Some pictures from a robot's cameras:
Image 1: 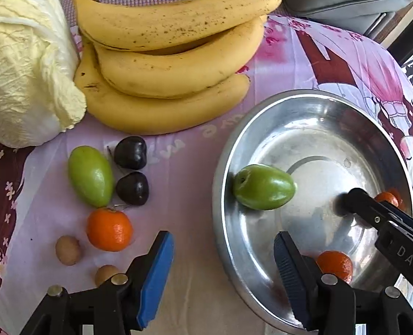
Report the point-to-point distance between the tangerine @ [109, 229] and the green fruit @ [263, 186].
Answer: Roughly 0.118m.
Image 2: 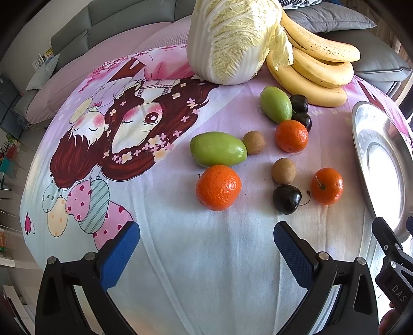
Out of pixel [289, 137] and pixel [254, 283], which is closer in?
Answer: I'd say pixel [254, 283].
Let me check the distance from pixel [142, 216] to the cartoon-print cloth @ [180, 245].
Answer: roughly 0.051m
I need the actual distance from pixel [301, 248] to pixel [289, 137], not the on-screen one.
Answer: approx 0.111m
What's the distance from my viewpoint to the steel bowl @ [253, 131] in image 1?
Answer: 0.190m from the camera.
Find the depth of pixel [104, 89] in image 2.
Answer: The depth is 0.244m.
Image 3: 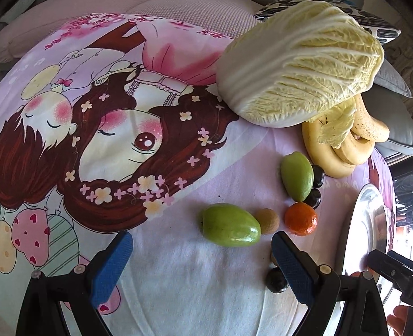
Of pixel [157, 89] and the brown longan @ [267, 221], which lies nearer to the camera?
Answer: The nearer one is the brown longan @ [267, 221].
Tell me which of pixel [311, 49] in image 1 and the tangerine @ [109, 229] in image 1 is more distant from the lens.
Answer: Pixel [311, 49] in image 1 sits farther back.
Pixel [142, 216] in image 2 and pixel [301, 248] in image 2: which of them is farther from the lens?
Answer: Pixel [142, 216] in image 2 is further away.
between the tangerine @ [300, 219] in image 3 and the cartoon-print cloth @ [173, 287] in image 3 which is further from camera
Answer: The tangerine is the more distant one.
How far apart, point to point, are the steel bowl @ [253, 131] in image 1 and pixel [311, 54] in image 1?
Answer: Roughly 0.192m.
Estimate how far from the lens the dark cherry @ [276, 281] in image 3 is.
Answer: The camera is 0.136m from the dark cherry @ [276, 281] in image 3.
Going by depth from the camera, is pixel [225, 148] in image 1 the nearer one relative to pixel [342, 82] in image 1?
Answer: yes
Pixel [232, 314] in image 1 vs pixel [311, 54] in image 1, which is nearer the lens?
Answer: Pixel [232, 314] in image 1 is in front.
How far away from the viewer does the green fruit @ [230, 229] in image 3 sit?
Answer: Estimated at 0.128m.
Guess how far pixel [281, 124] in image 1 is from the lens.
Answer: It's roughly 0.213m from the lens.
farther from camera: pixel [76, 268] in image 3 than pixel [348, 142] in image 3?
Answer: no
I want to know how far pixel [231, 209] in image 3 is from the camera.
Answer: The depth is 0.135m.
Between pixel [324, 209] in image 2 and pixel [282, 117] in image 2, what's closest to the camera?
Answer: Going with pixel [324, 209] in image 2.
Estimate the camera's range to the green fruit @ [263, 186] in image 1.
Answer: Around 0.161m.
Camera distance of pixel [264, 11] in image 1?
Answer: Its depth is about 0.164m.
